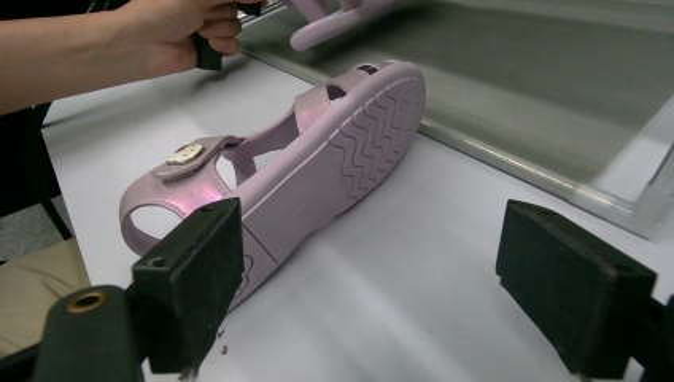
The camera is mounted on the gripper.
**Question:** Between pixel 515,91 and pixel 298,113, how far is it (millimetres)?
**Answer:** Approximately 170 mm.

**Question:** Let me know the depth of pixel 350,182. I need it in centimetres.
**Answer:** Approximately 17.4 cm.

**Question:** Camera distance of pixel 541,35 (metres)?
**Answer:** Approximately 0.286 m.

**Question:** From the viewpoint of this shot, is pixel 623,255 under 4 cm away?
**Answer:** No.

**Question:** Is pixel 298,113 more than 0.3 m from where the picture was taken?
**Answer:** No.

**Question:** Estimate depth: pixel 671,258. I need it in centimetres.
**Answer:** Approximately 14.3 cm.

